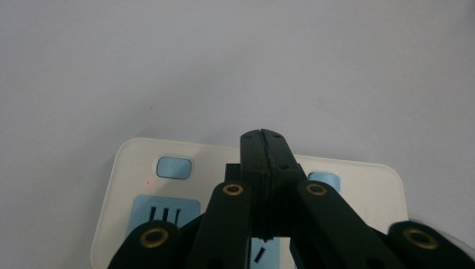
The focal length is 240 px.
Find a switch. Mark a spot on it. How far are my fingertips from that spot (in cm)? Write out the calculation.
Where the fingertips would meet: pixel (258, 150), depth ~ 11.4 cm
Switch: pixel (174, 167), depth ~ 13.8 cm
Forward = object depth - fingertip depth = 13.8 - 11.4 = 2.4 cm
Right of the fingertips ~ -4.6 cm
Down from the fingertips ~ 1.1 cm
Straight-line distance = sqrt(forward**2 + right**2 + down**2) = sqrt(2.4**2 + (-4.6)**2 + 1.1**2) = 5.3 cm
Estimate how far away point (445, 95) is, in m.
0.209
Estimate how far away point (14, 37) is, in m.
0.188
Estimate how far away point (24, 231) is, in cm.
14.5
